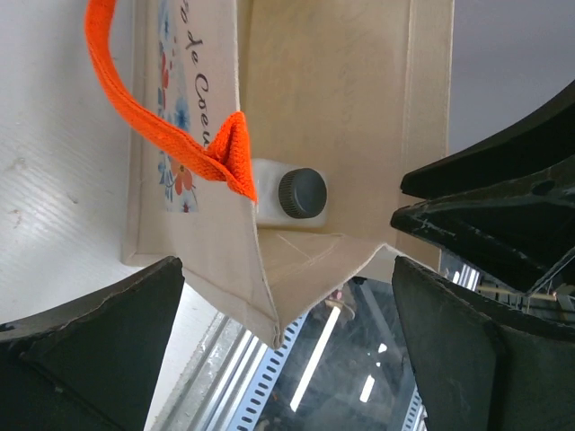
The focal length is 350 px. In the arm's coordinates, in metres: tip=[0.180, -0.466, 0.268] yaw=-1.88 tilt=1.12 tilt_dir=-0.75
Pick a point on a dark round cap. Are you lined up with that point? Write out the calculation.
Dark round cap: at (302, 190)
Spot straight below the gripper: (230, 258)
Gap right in the picture ≈ 0.063 m
Gap up in the picture ≈ 0.044 m
Picture right, in the arm's axes = (cos(yaw), sin(yaw)) = (cos(-1.88), sin(-1.88)) = (-0.304, -0.953)
Picture up, in the arm's axes = (-sin(yaw), cos(yaw)) = (0.953, -0.304)
Move = gap right · picture right + gap up · picture up = 0.063 · (-0.304, -0.953) + 0.044 · (0.953, -0.304) = (0.023, -0.073) m
Target = tip + move = (0.180, -0.466) + (0.023, -0.073) = (0.203, -0.539) m
Length of the move = √(0.023² + (-0.073)²) = 0.077 m
Lined up (within 0.02 m)? 0.077 ≥ 0.02, so no
